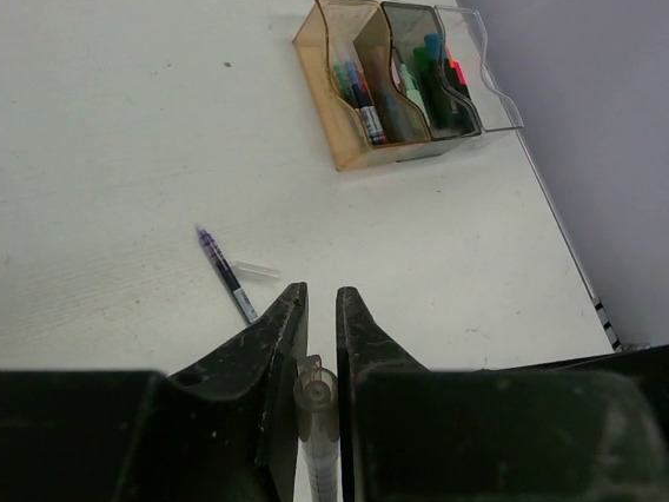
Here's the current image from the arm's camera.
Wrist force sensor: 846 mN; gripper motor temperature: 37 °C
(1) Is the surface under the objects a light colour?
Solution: Yes, it's whitish.
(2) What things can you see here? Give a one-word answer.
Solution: Stationery
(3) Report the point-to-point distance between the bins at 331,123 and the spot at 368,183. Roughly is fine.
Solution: roughly 7 centimetres
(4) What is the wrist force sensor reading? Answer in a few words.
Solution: 846 mN
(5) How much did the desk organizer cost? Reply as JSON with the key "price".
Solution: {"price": "can't tell from the photo"}
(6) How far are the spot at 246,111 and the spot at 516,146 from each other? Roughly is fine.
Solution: roughly 39 centimetres
